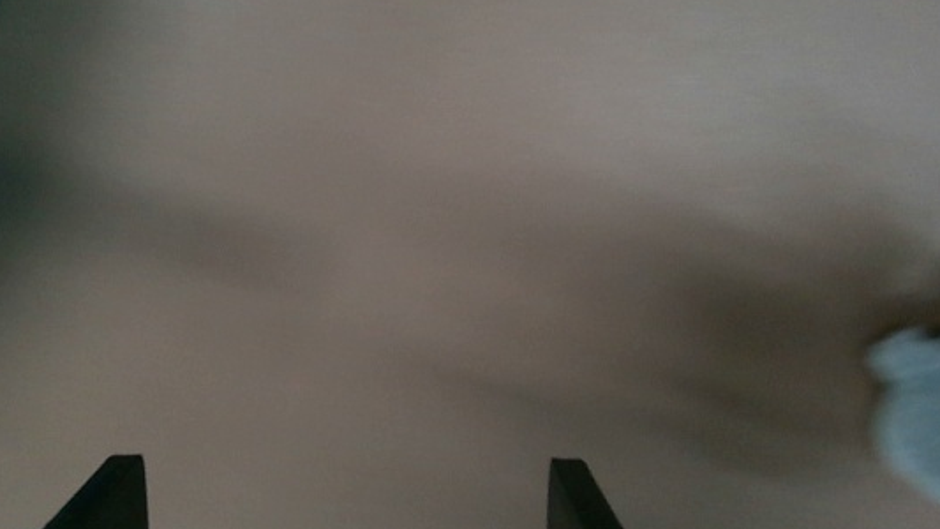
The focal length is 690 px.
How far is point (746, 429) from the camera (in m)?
0.320
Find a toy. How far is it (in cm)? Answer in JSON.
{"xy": [917, 404], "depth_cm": 30.4}
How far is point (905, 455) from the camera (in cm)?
30.3
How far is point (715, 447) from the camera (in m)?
0.322
